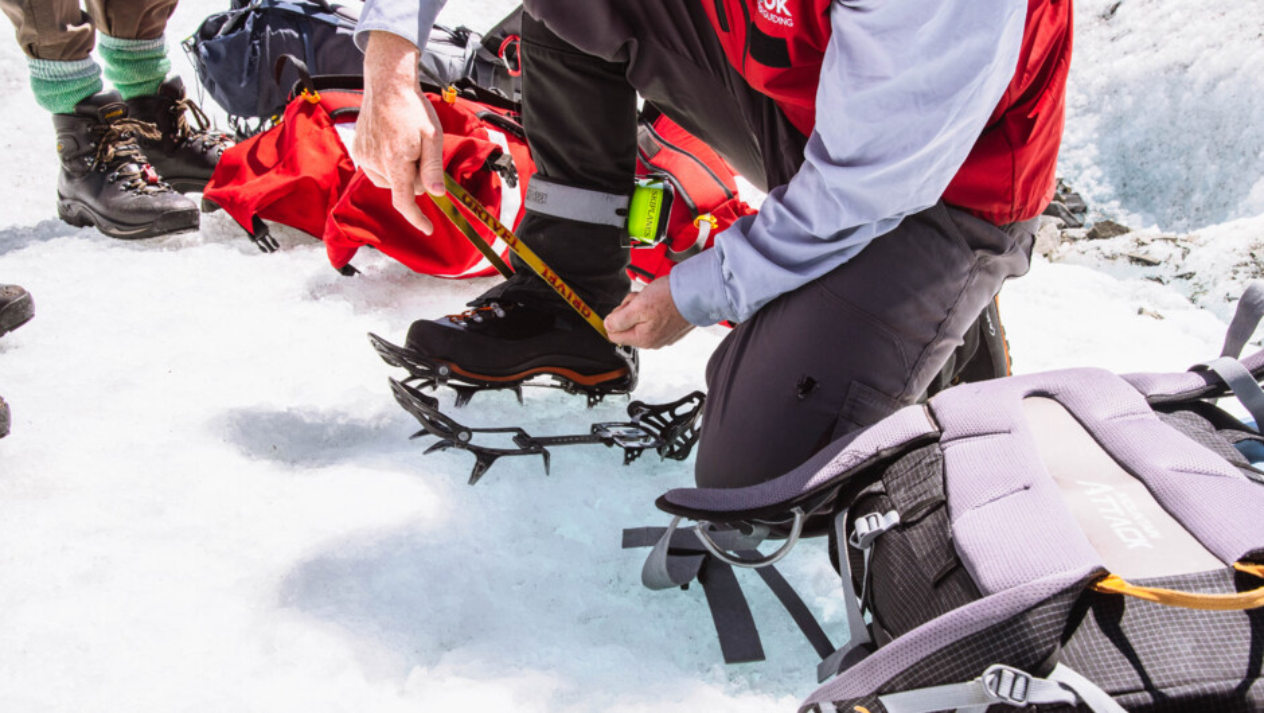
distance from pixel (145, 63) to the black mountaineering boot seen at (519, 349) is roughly 1.00 m
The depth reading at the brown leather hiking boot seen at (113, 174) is 1.57 m.
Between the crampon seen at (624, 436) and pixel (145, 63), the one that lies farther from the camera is pixel (145, 63).
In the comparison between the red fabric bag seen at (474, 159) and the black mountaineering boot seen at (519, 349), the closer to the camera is the black mountaineering boot.
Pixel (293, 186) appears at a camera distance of 1.51 m.
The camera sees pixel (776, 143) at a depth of 1.06 m.
